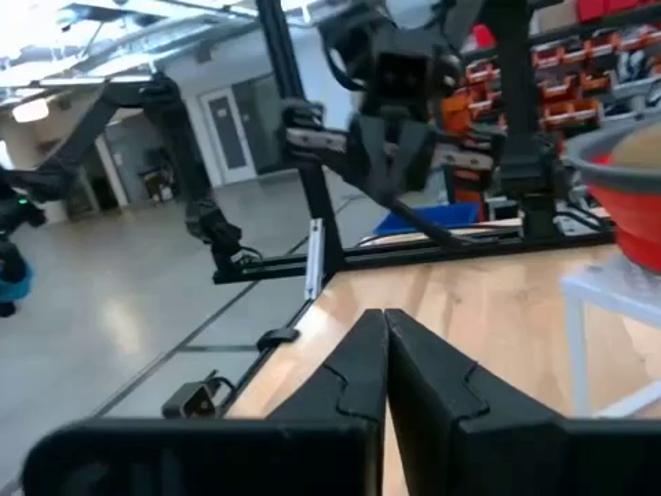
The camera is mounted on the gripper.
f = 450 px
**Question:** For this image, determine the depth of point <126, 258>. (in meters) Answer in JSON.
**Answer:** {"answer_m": 5.175}

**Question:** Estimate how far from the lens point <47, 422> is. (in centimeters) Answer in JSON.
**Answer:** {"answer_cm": 231.1}

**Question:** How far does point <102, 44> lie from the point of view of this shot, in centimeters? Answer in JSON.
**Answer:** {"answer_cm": 509.7}

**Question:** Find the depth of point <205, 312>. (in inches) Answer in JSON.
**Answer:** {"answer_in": 128.4}

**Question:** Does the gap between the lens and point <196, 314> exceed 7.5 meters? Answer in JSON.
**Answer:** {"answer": false}

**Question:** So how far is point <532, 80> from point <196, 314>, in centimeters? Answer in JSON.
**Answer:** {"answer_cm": 298.9}

